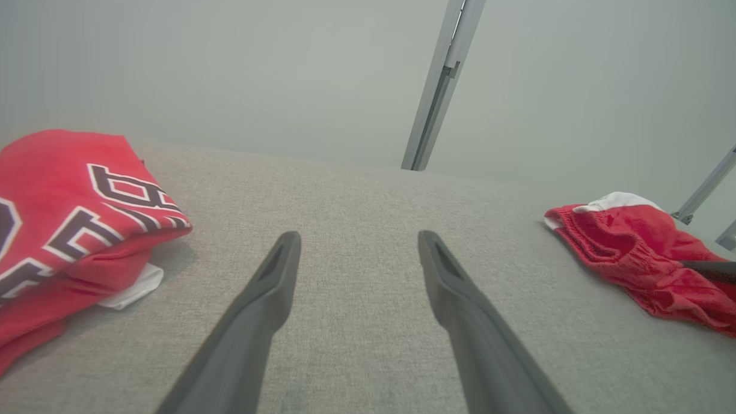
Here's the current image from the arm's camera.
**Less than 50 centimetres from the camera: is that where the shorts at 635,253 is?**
Yes.

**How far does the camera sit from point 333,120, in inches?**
25.6 inches.

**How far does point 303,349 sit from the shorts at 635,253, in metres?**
0.287 metres.

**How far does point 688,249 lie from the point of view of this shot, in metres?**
0.265 metres.

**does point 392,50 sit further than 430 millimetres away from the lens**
Yes.

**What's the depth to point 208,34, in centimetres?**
53.0 centimetres.

